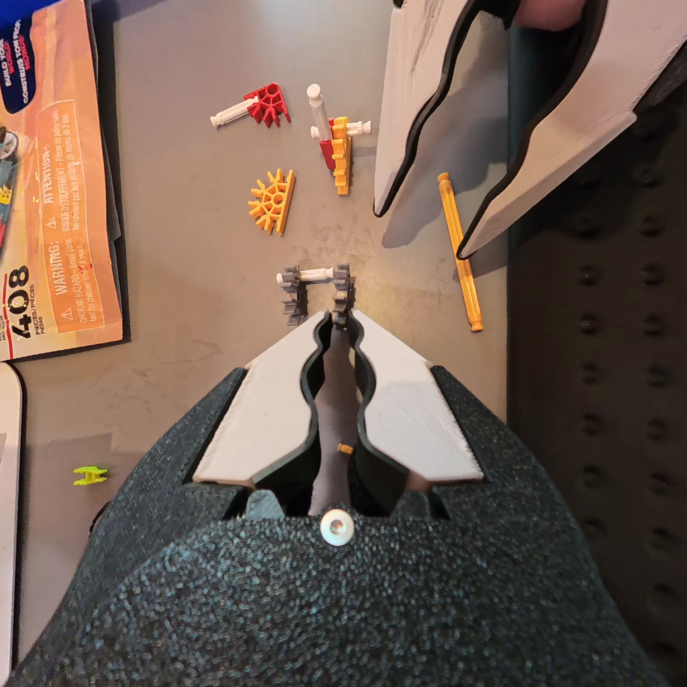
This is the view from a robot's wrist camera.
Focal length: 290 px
**From where this photo was taken, how far away is the orange printed bag at pixel <63, 186>? [centimeters] Digits only.**
18.3

**How far from the camera would you say the white rod at pixel <235, 113> is? [centimeters] Digits only.**
18.0

**What's farther from the viewpoint: the black studded mat at pixel <602, 409> or the lime clip at pixel <90, 476>?**
lime clip

**The flat yellow connector at pixel <273, 202> closer than 7.5 centimetres to the lens?**
no

